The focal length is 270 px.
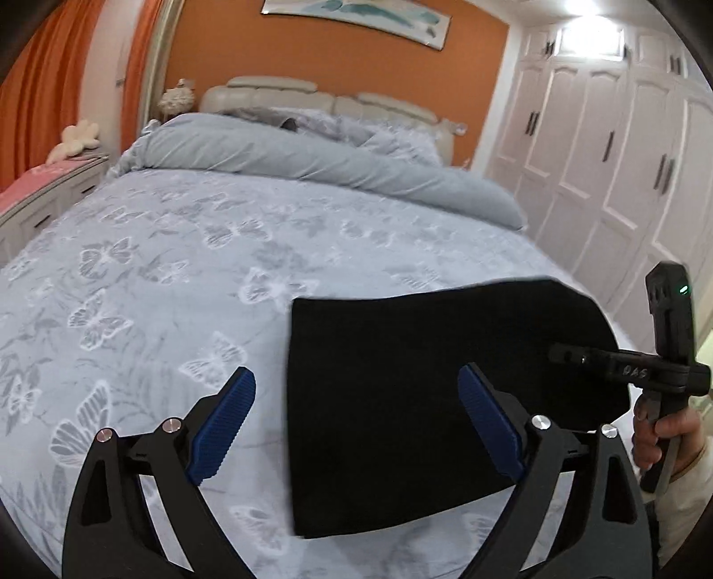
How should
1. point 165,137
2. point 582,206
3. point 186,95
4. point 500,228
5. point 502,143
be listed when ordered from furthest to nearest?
1. point 502,143
2. point 186,95
3. point 582,206
4. point 500,228
5. point 165,137

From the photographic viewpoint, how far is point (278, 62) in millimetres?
1434

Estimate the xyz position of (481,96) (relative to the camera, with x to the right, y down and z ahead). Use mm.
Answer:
(1111, -1697, 1782)

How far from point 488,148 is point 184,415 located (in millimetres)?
2756

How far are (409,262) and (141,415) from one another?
521mm

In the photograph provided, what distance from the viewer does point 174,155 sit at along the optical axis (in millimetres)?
785

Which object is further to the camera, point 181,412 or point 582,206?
point 582,206

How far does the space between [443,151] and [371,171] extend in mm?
1174

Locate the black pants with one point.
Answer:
[428,401]

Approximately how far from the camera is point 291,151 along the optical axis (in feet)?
2.934

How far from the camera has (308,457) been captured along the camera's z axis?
7.46 inches

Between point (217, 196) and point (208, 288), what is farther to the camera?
point (217, 196)

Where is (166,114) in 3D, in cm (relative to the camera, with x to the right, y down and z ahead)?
(-139.2, -129.8, 135.2)

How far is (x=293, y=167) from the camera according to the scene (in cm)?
89.6

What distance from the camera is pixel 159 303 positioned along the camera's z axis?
0.301m

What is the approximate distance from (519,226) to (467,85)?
1.603 meters

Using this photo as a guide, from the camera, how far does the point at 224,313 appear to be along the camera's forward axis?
324 millimetres

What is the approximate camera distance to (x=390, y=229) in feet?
2.259

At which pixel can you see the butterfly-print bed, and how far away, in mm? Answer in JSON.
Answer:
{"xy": [156, 276], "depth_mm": 341}
